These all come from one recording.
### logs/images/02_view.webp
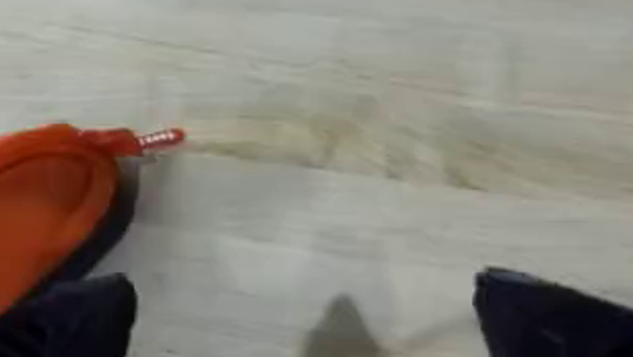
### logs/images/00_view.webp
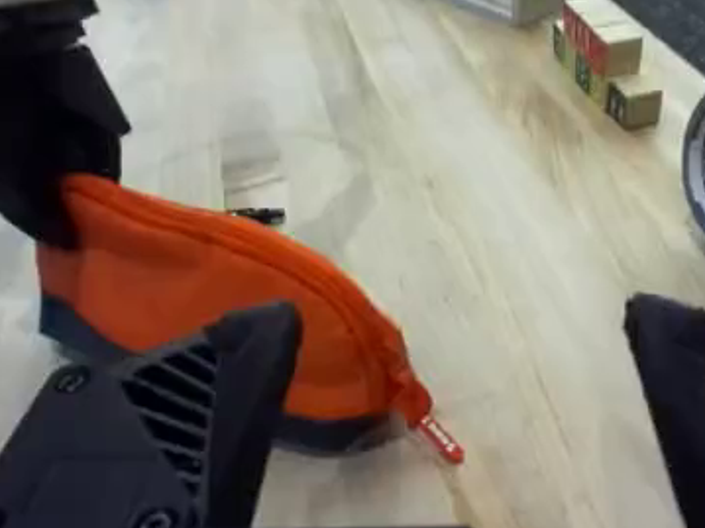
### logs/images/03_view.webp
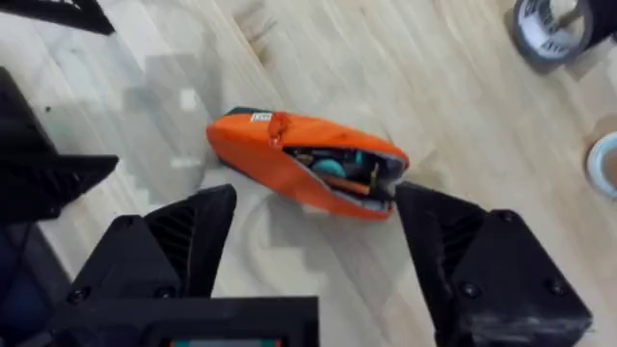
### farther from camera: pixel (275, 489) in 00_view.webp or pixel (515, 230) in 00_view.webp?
Pixel (515, 230) in 00_view.webp

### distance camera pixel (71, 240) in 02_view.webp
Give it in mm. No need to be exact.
403 millimeters

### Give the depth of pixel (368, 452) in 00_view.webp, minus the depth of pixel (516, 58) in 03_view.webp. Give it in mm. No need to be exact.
-92 millimeters

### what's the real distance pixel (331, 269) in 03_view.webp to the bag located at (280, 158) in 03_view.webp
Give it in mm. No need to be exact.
178 millimeters

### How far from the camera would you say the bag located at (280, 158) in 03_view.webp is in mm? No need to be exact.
365 millimeters

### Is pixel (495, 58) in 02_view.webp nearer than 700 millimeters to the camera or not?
Yes

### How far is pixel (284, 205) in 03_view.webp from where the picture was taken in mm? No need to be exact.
456 millimeters

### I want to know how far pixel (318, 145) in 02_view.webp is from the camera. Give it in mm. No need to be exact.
432 millimeters

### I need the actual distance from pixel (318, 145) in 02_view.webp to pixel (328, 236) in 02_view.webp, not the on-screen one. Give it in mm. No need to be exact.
53 millimeters

